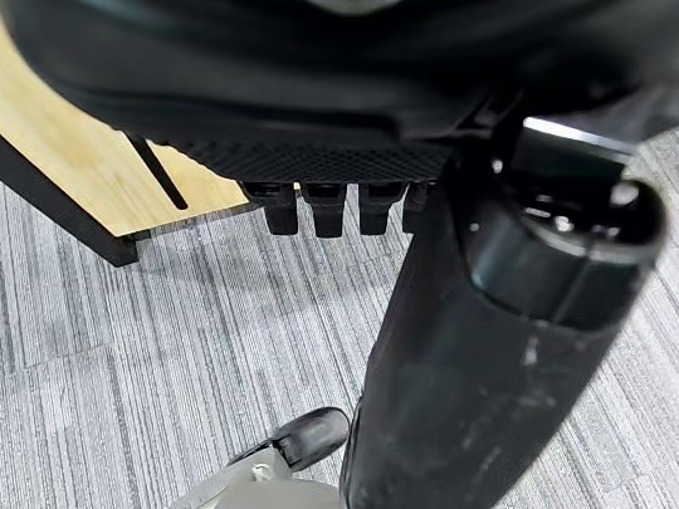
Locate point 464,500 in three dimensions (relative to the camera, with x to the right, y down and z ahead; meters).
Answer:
(0.024, 0.047, 0.069)

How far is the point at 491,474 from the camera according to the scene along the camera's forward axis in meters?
0.064

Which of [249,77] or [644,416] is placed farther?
[644,416]

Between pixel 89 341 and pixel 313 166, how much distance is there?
0.685m

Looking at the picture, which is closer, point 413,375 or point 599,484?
point 413,375

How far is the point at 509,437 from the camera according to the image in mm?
60

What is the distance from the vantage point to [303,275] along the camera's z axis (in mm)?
663

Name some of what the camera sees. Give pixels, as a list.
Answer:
- wooden stand [48, 135]

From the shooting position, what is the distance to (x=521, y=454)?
0.202 ft

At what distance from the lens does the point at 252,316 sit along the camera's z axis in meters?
0.635

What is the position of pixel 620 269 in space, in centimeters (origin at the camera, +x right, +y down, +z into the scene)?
(3.5, 0.2, 4.6)

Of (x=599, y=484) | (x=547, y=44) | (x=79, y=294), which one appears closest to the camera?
(x=547, y=44)

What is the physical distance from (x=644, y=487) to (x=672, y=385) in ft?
0.583

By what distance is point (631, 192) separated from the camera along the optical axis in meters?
0.050

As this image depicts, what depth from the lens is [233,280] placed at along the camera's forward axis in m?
0.657

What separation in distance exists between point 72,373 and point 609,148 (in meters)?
0.736

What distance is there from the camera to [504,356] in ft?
0.175

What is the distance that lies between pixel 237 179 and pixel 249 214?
639mm
